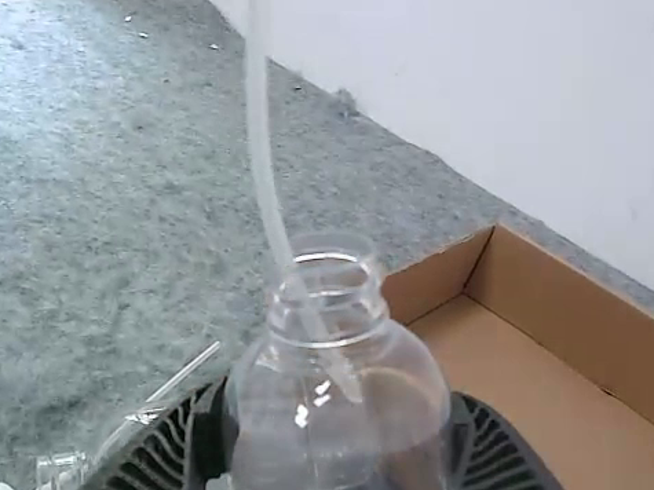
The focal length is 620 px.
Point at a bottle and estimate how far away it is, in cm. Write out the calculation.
Location: (340, 467)
Endpoints: (225, 419), (448, 419)
Apparent size = 448 - 225 = 223 px
Physical size ~ 4.1 cm
Distance from the camera = focal length * physical size / apparent size = 620 * 4.1 / 223 = 11.4 cm
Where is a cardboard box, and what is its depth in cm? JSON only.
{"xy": [640, 419], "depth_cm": 40.5}
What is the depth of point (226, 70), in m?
0.681
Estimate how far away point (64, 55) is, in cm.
59.4
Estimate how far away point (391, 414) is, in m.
0.109
